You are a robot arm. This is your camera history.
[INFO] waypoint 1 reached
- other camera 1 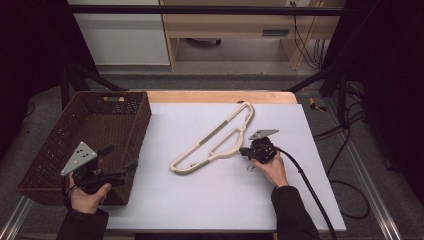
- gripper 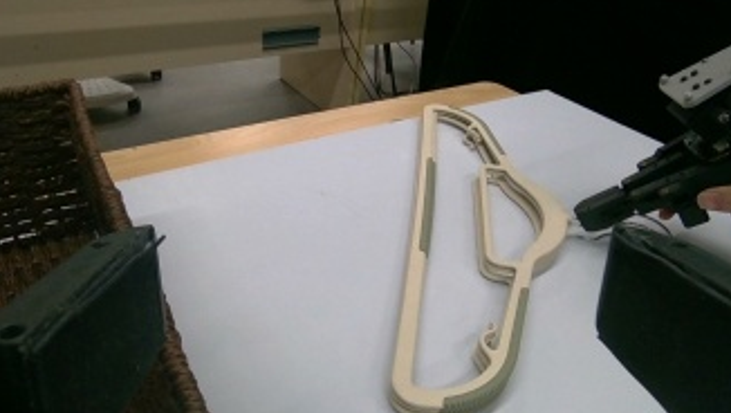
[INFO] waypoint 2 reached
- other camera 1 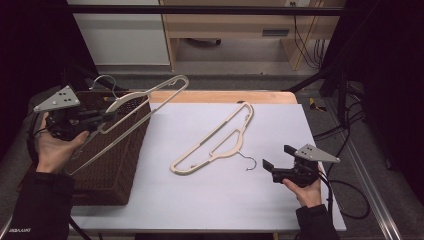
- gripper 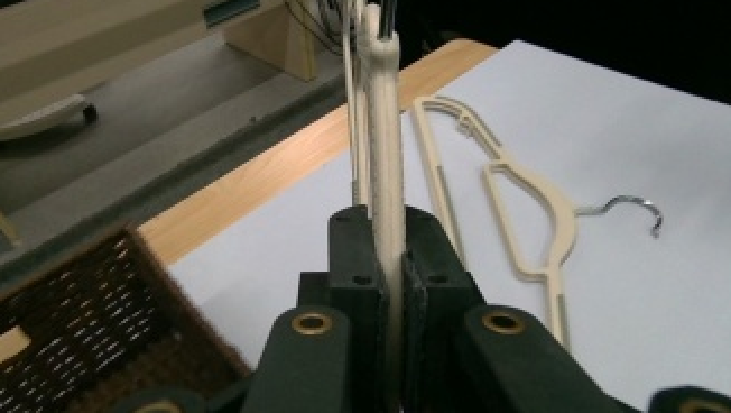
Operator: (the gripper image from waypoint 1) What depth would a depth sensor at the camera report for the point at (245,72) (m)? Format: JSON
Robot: {"result_m": 2.266}
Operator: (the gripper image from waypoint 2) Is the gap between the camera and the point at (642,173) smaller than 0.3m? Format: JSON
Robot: {"result": false}
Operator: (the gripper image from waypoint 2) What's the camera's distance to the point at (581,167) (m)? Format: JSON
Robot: {"result_m": 0.538}
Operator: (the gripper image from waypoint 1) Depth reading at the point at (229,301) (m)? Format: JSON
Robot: {"result_m": 0.325}
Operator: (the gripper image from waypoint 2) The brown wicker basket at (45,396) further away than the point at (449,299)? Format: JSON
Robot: {"result": true}
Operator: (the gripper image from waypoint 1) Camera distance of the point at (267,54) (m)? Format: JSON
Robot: {"result_m": 1.586}
